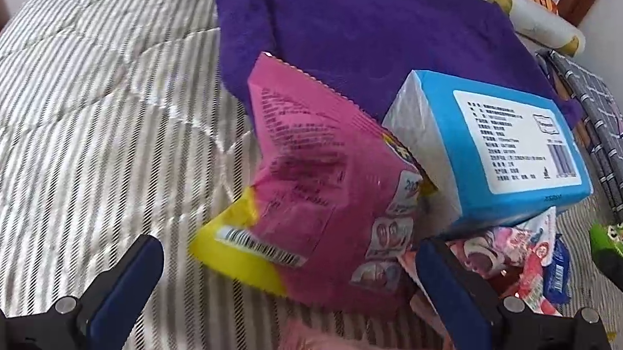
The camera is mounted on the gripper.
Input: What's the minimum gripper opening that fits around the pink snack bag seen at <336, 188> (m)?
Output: 0.074 m
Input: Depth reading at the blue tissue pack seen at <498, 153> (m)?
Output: 0.140 m
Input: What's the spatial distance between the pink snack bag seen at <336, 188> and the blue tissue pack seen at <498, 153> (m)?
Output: 0.095 m
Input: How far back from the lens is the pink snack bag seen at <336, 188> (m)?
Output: 0.120 m
